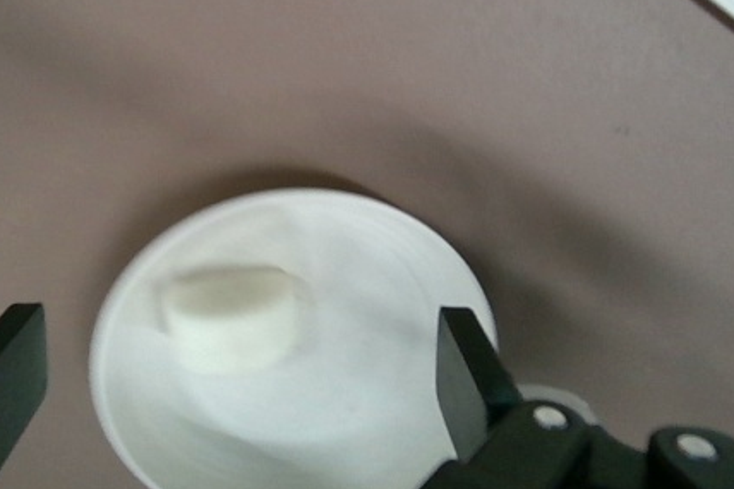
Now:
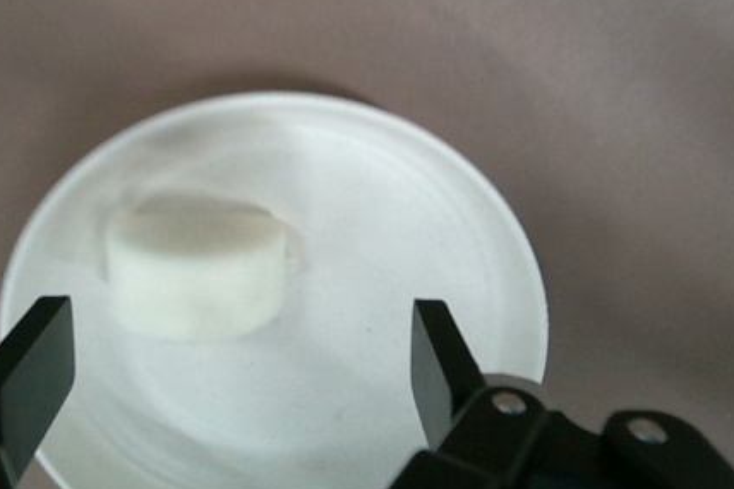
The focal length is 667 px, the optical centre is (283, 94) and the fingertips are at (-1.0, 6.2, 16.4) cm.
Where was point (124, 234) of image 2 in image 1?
[175, 298]
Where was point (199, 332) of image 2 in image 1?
[239, 362]
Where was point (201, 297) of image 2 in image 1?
[238, 339]
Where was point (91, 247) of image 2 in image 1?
[152, 311]
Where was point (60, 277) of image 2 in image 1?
[132, 336]
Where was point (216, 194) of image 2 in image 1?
[240, 261]
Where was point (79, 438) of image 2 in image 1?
[159, 451]
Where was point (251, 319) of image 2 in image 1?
[276, 348]
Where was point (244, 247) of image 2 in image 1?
[265, 299]
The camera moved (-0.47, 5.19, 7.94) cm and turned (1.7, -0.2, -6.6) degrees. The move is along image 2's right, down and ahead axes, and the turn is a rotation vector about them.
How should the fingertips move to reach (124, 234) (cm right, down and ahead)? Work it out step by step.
Same point in image 1: (175, 298)
Lens distortion: small
With the camera's turn undone = (175, 298) rotated by (-1.7, 0.2, 6.6) degrees = (152, 306)
Parallax in y = 306 − 234 = 72 px
Pixels from centre = 306 − 94 = 212 px
Depth = (focal length × move down − pixels from centre × move ahead) / parallax = (667 × 5.19 − 212 × 7.94) / 72 = (3461.73 − 1683.28) / 72 = 1778.45 / 72 = 24.7 cm
Right of the camera = (x − centre x) × depth / focal length = (124 − 283) × 24.7 / 667 = -5.9 cm
Down from the camera = (y − centre y) × depth / focal length = (234 − 94) × 24.7 / 667 = 5.2 cm
From the fingertips = (right, down, depth) − fingertips = (-5.9, 5.2, 24.7) − (-1.0, 6.2, 16.4) = (-4.9, -1.0, 8.3) cm
Between the fingers? no
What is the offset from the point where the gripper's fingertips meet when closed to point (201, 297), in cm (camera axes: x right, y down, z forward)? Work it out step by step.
Same point in image 1: (238, 339)
Lens distortion: small
With the camera's turn undone = (238, 339) rotated by (-1.7, 0.2, 6.6) degrees = (211, 355)
Parallax in y = 355 − 297 = 58 px
Pixels from centre = 355 − 94 = 261 px
Depth = (focal length × move down − pixels from centre × move ahead) / parallax = (667 × 5.19 − 261 × 7.94) / 58 = (3461.73 − 2072.34) / 58 = 1389.39 / 58 = 24.0 cm
Right of the camera = (x − centre x) × depth / focal length = (201 − 283) × 24.0 / 667 = -3.0 cm
Down from the camera = (y − centre y) × depth / focal length = (297 − 94) × 24.0 / 667 = 7.3 cm
From the fingertips = (right, down, depth) − fingertips = (-3.0, 7.3, 24.0) − (-1.0, 6.2, 16.4) = (-2.0, 1.1, 7.6) cm
Between the fingers? no
